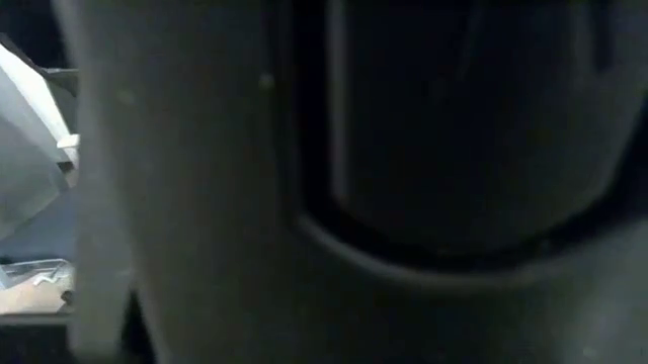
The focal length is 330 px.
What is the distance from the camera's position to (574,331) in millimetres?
39
